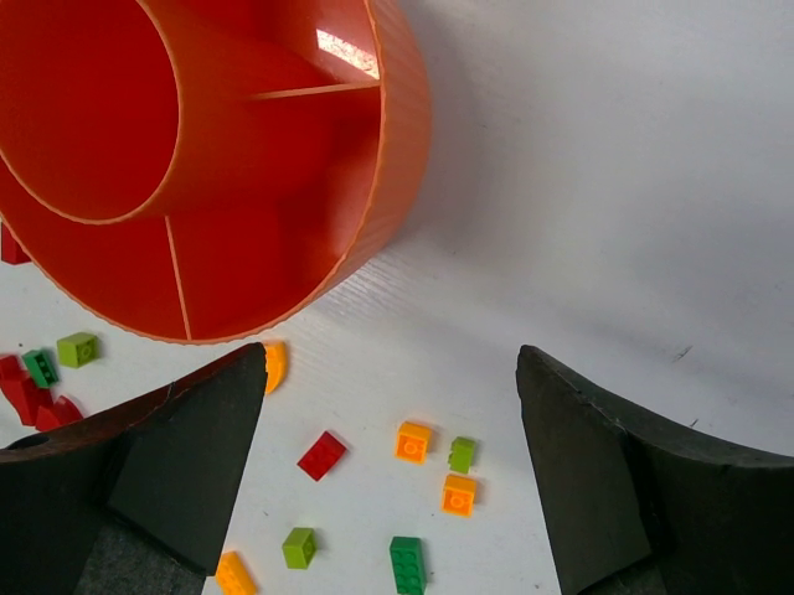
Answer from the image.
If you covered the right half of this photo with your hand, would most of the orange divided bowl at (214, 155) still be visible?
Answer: yes
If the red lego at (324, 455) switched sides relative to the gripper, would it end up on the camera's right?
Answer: yes
